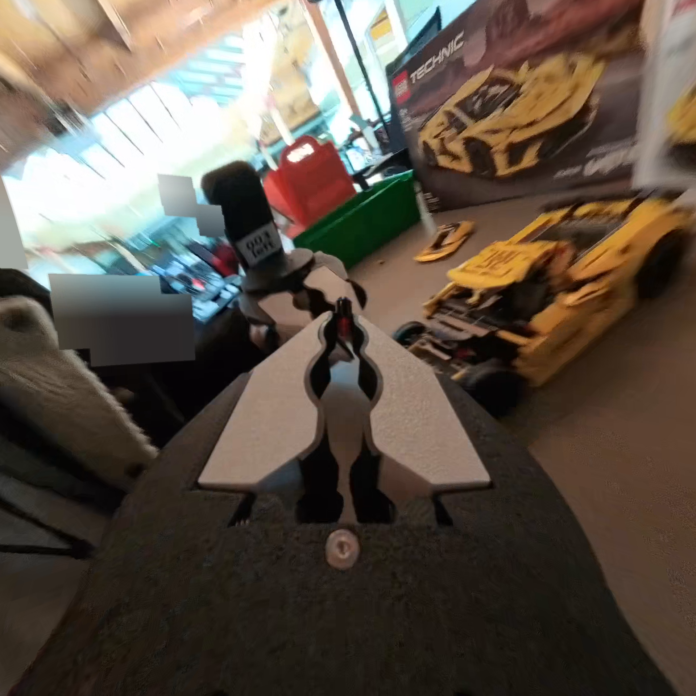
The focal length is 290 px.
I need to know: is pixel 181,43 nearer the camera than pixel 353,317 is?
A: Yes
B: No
B
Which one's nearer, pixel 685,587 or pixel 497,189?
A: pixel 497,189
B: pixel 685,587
B
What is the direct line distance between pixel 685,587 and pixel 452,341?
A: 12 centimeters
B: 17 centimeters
B
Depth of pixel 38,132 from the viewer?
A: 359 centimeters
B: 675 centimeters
A
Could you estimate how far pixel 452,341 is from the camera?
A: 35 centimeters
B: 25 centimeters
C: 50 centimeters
B
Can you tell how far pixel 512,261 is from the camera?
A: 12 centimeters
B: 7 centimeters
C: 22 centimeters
C
